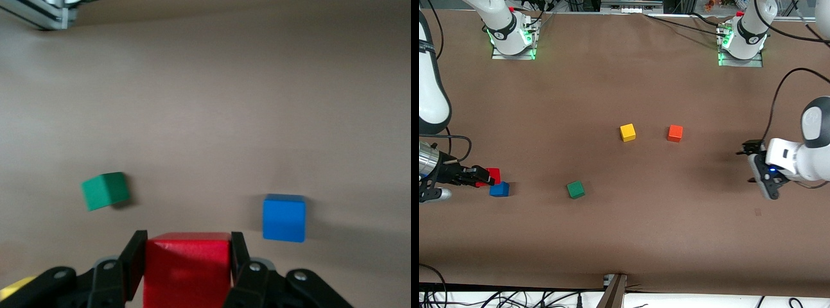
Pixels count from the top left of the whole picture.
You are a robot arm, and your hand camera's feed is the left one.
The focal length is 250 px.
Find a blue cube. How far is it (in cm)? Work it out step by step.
Pixel: (284, 217)
Edge pixels: (262, 218), (305, 218)
Size in the image = 305 - 262 = 43 px
Actual size ~ 5.0 cm
Distance from the camera = focal length * actual size / size in the image = 250 * 5.0 / 43 = 29.1 cm
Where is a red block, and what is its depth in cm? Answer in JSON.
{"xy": [186, 266], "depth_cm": 14.5}
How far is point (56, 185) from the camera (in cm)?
48.8
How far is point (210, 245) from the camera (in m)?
0.145
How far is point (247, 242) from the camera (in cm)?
36.4
